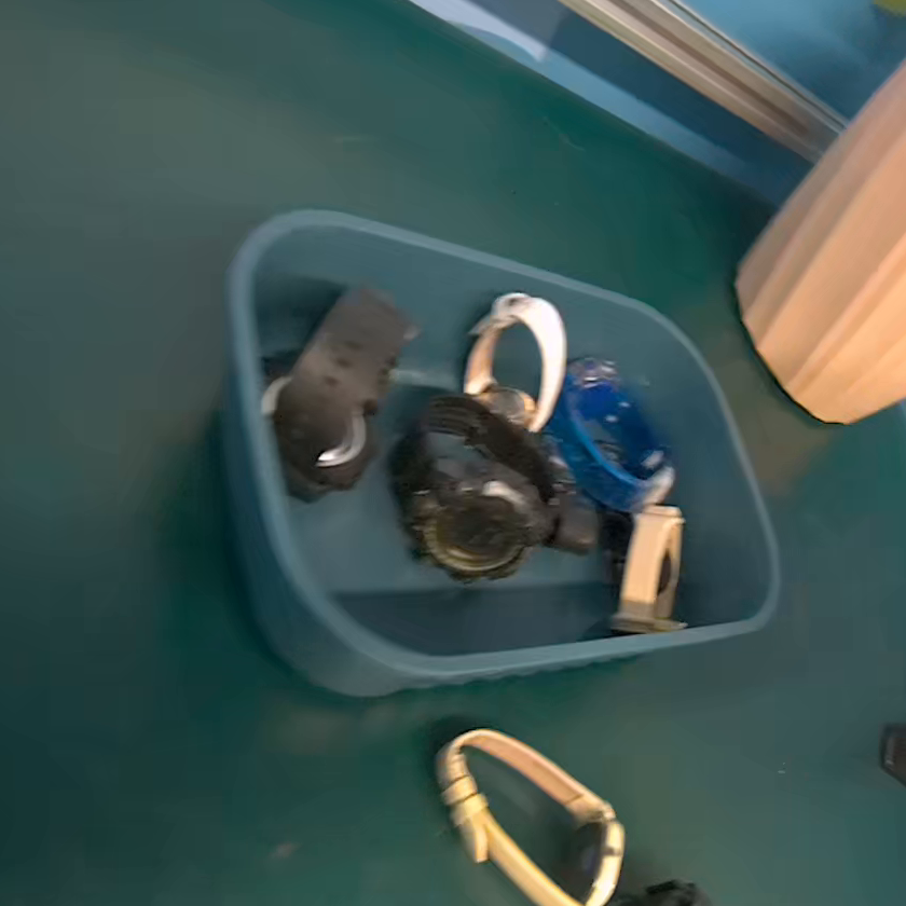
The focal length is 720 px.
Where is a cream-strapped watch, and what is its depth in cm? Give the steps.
Location: (477, 825)
Edge pixels: (439, 757), (615, 886)
Size in the image = √((615 − 439)² + (886 − 757)²) = 218 px
Real size ≈ 7.7 cm
Depth = focal length × real size ÷ size in the image = 720 × 7.7 ÷ 218 = 25.4 cm
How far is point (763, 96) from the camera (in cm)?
53.7
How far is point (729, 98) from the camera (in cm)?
52.1
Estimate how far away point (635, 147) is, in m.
0.54
